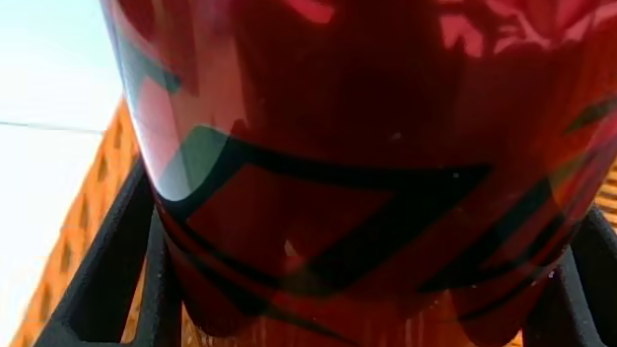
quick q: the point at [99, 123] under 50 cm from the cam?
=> Yes.
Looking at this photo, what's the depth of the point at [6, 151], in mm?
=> 323 mm.
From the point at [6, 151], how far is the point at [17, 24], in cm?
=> 8.8 cm.
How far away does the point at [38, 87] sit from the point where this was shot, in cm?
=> 29.4 cm.
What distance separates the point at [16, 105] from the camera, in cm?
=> 31.0 cm.
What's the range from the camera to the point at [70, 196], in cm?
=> 30.5 cm.
